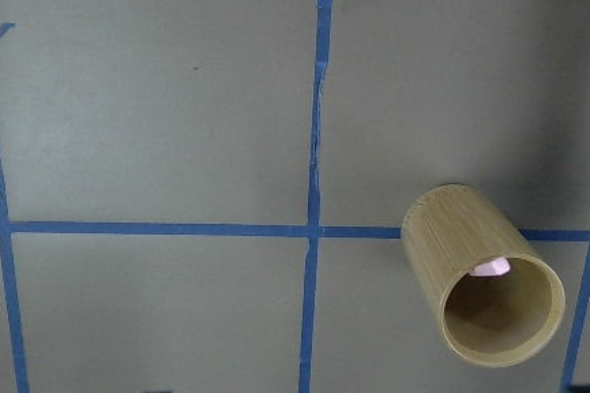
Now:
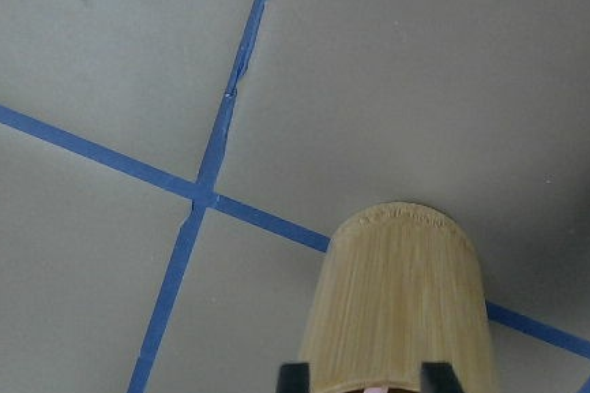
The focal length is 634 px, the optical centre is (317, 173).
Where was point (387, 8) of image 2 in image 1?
[390, 79]
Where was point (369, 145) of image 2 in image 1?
[406, 160]
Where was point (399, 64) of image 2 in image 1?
[407, 107]
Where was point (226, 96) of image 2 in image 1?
[312, 164]
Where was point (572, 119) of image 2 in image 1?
[513, 102]
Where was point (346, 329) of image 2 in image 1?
[447, 251]
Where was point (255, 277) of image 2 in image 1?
[362, 272]
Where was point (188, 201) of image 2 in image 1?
[306, 238]
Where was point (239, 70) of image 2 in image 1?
[315, 146]
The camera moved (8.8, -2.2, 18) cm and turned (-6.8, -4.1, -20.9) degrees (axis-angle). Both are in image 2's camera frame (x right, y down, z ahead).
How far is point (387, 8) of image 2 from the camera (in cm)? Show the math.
Same point in image 1: (390, 79)
Lens distortion: small
Corrected for the turn = (390, 79) rotated by (6.8, 4.1, 20.9) degrees = (481, 42)
Parallax in x = 481 - 387 = 94 px
Pixels from centre = 481 - 317 = 164 px
Depth = (focal length * move right - pixels from centre * move ahead) / parallax = (634 * 8.8 - 164 * 18) / 94 = (5579.2 - 2952) / 94 = 2627.2 / 94 = 27.9 cm
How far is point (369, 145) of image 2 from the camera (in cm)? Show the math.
Same point in image 1: (406, 160)
Lens distortion: small
Corrected for the turn = (406, 160) rotated by (6.8, 4.1, 20.9) degrees = (465, 127)
Parallax in x = 465 - 369 = 96 px
Pixels from centre = 465 - 317 = 148 px
Depth = (focal length * move right - pixels from centre * move ahead) / parallax = (634 * 8.8 - 148 * 18) / 96 = (5579.2 - 2664) / 96 = 2915.2 / 96 = 30.4 cm
